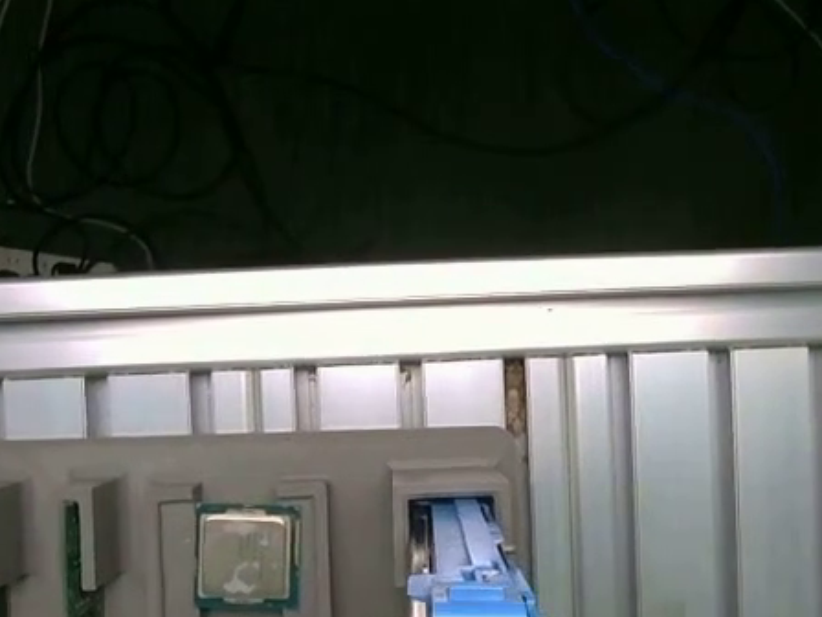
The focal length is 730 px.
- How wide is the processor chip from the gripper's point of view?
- About 3.4cm.
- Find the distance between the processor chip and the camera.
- About 25.5cm.
